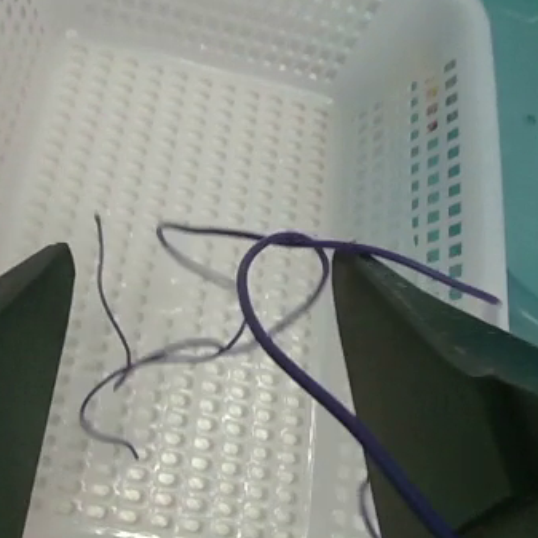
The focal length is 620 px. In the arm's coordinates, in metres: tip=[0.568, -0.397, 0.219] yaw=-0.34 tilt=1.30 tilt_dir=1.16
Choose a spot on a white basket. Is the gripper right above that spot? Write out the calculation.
White basket: at (147, 48)
Going straight down, the gripper lands at: (94, 369)
Error right in the picture ≈ 0.020 m
Error up in the picture ≈ 0.190 m
Picture right, in the arm's axes = (cos(yaw), sin(yaw)) = (cos(-0.34), sin(-0.34)) = (0.943, -0.333)
Picture up, in the arm's axes = (-sin(yaw), cos(yaw)) = (0.333, 0.943)
Move = error right × picture right + error up × picture up = 0.020 × (0.943, -0.333) + 0.190 × (0.333, 0.943) = (0.082, 0.173) m
New position = tip + move = (0.568, -0.397) + (0.082, 0.173) = (0.650, -0.224) m
Length of the move = √(0.082² + 0.173²) = 0.191 m
Lined up (within 0.02 m)? 0.191 ≥ 0.02, so no
